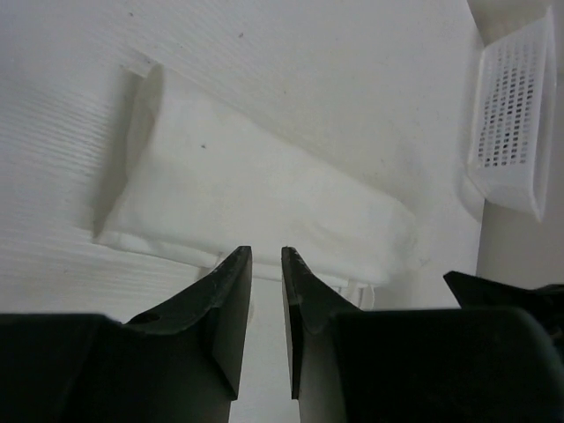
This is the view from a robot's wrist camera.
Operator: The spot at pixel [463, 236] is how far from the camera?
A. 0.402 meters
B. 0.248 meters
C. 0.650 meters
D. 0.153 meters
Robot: C. 0.650 meters
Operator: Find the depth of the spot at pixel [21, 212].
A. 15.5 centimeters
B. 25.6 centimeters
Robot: A. 15.5 centimeters
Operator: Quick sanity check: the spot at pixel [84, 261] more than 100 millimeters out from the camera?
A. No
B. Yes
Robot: B. Yes
